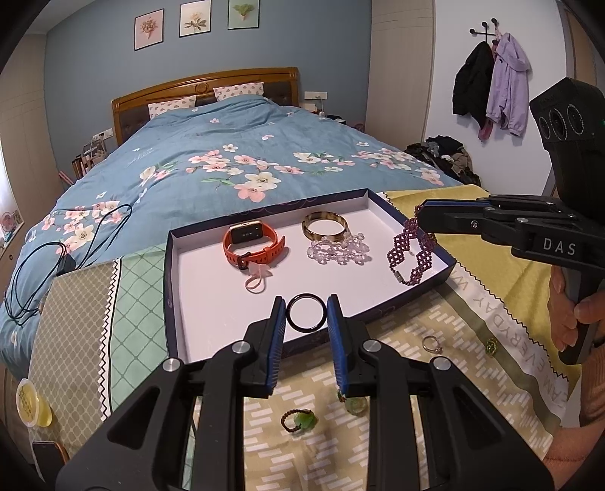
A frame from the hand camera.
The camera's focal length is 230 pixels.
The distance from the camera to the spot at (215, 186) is twenty inches.
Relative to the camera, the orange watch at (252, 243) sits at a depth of eleven inches.
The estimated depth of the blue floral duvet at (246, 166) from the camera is twenty-five inches.
